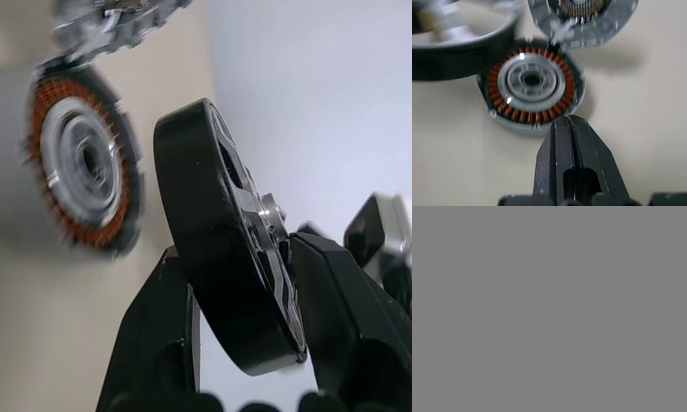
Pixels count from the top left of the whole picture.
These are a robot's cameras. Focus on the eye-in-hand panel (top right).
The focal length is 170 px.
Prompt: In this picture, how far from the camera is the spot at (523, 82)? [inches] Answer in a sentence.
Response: Looking through the camera, the spot at (523, 82) is about 5.9 in away.

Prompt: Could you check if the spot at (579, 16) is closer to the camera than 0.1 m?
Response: no

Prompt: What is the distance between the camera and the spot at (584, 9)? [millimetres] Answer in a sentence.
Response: In this image, the depth of the spot at (584, 9) is roughly 151 mm.

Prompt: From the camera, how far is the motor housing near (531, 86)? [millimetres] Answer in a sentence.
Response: The motor housing near (531, 86) is at a depth of 149 mm.

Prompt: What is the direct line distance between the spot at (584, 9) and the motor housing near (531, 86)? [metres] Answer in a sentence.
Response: The actual distance between the spot at (584, 9) and the motor housing near (531, 86) is close to 0.084 m.

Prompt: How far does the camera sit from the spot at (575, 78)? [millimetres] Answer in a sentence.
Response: Along the camera's viewing axis, the spot at (575, 78) is 164 mm out.

